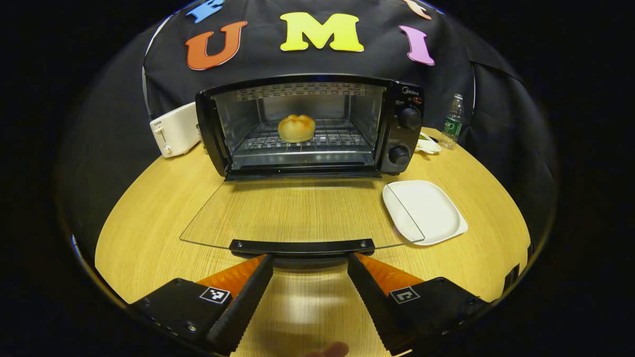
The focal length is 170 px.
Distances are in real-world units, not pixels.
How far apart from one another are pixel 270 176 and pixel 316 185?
79mm

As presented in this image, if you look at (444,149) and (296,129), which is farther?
(444,149)

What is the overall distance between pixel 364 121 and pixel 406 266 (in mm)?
269

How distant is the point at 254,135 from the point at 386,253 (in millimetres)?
337

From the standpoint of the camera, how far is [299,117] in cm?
26.9

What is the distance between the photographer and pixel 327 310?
0.118 m

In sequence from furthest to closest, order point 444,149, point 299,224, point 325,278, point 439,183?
point 444,149 → point 439,183 → point 299,224 → point 325,278

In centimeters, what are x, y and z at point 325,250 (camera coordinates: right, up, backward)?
(0.8, -7.5, -13.9)

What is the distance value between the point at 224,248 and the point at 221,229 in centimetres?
3.9

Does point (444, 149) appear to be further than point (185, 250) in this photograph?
Yes

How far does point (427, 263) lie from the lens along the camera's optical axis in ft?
0.490

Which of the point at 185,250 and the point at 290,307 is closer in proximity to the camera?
the point at 290,307

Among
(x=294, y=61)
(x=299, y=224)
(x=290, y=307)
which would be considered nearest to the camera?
(x=290, y=307)

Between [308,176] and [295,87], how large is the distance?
157 mm

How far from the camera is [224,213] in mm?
225

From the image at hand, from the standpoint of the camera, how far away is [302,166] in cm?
26.7

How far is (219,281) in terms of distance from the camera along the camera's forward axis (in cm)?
7.7

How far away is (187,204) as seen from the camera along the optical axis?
0.235m

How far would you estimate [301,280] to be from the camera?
14.8 cm

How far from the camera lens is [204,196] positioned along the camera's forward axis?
0.836 ft

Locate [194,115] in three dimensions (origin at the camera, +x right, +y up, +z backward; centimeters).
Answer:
(-39.8, 24.1, -40.3)

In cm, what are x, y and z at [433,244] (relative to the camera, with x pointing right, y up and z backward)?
(15.8, -9.9, -17.0)

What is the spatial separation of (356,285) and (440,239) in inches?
5.88
